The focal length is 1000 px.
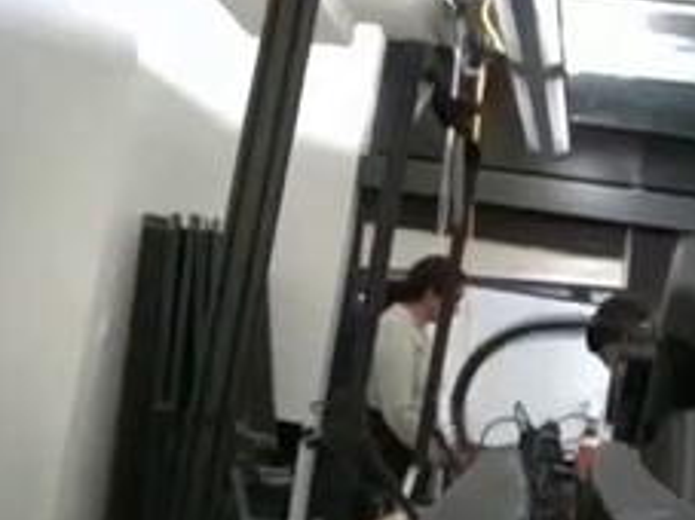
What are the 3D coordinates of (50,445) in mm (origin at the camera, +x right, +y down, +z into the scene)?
(-1306, 834, 4569)

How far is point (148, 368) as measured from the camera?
500.3 cm

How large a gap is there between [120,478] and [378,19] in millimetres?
2544

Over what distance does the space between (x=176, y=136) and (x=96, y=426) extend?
1.48 meters

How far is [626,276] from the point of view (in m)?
4.99

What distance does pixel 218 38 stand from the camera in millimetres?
5336

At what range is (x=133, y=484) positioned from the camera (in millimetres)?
4894

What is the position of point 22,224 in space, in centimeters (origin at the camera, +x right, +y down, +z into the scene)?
(-145.6, -14.9, 476.8)

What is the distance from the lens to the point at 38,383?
462.9 centimetres

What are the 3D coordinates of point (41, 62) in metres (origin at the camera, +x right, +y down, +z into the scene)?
(-1.390, -0.900, 4.881)

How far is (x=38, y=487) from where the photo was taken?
4.54 m

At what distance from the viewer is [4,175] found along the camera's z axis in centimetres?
482.2

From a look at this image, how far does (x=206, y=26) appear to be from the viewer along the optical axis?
208.85 inches

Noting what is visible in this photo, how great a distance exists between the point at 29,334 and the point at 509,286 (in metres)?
2.31

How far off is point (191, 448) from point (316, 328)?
384.8cm

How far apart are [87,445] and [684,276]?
181.45 inches

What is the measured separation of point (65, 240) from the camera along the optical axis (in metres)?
4.72
